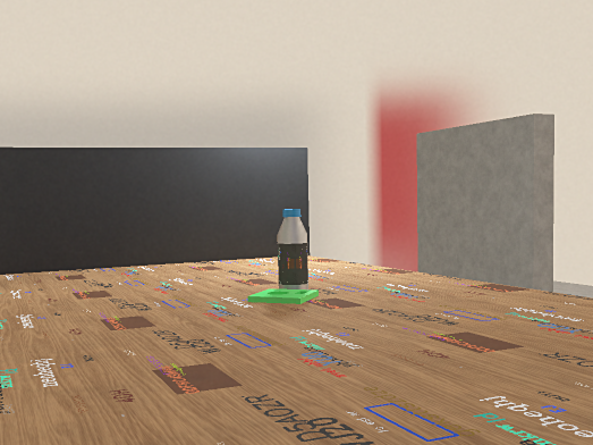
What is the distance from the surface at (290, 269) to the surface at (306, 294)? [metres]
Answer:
0.08
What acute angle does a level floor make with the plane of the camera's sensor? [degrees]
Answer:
88
